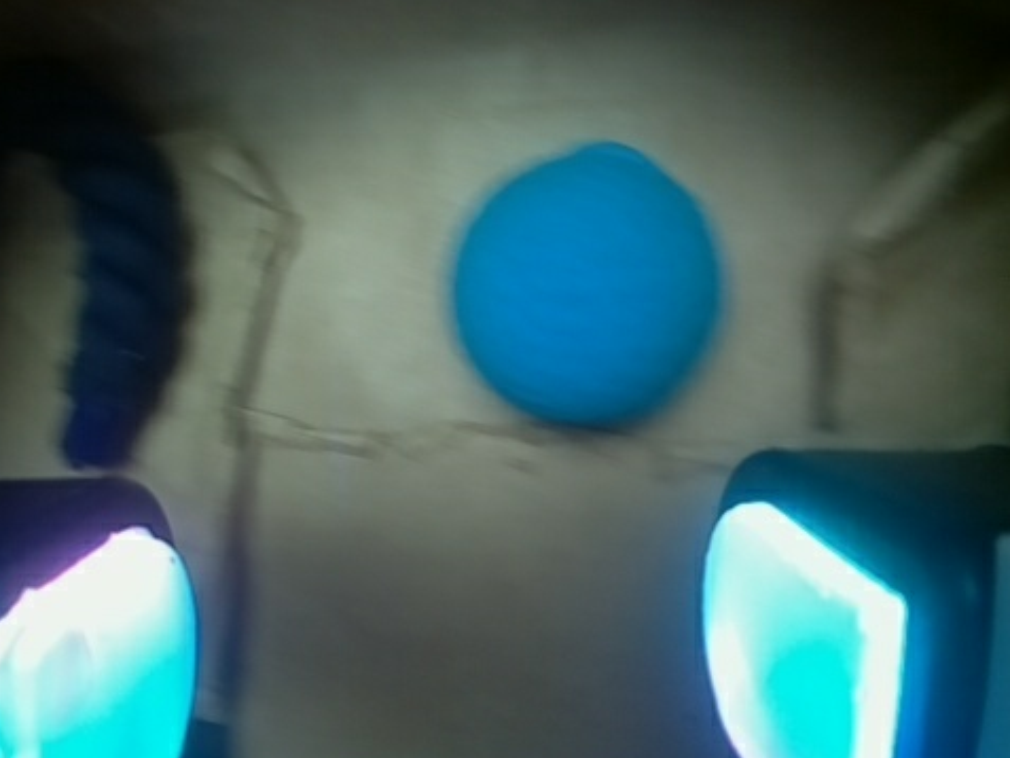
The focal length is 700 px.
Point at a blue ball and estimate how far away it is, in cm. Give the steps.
Pixel: (589, 274)
Opposite edges: (491, 385), (684, 192)
Size in pixels = √((684 − 491)² + (385 − 192)²) = 273 px
Actual size ≈ 3.8 cm
Depth = focal length × actual size ÷ size in pixels = 700 × 3.8 ÷ 273 = 9.7 cm
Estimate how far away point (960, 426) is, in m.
0.103
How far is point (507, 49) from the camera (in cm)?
12.6
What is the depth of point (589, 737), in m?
0.114
